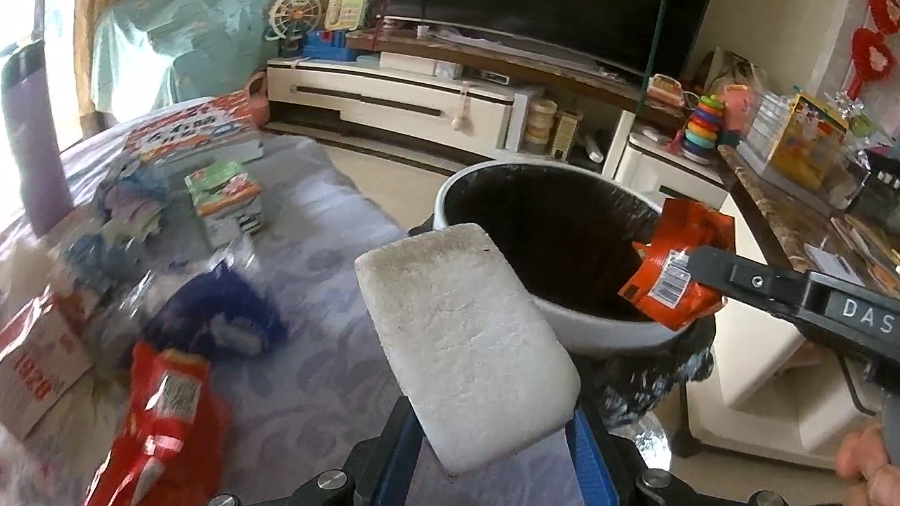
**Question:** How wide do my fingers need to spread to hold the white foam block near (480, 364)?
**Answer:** 4.5 centimeters

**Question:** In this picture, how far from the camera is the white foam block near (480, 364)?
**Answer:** 10.8 centimeters

